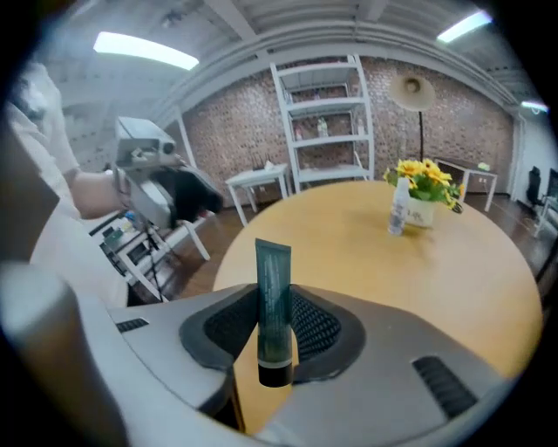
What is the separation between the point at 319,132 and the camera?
1.412m

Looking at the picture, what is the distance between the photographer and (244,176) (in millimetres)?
1829

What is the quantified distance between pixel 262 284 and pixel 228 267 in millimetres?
258

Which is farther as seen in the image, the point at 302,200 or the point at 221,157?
the point at 221,157

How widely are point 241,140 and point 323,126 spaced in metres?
1.477

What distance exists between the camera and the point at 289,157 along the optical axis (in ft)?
6.889

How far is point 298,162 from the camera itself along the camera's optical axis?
211.6 cm

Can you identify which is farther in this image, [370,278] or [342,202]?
[342,202]

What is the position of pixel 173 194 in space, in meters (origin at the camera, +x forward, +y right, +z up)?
(0.163, -0.149, 0.036)

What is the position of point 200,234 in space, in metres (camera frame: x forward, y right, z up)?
(2.252, -1.398, -0.298)

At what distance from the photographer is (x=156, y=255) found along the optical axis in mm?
1758

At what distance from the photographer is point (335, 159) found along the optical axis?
193.7 cm

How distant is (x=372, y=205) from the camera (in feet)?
1.394

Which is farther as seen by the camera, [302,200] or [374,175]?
[374,175]

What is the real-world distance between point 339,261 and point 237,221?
2271 mm

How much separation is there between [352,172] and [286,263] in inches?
69.97

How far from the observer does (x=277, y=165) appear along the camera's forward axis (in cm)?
201.7

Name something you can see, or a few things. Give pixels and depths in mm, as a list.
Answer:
- tube (275, 289): 103 mm
- wall (236, 132): 2088 mm
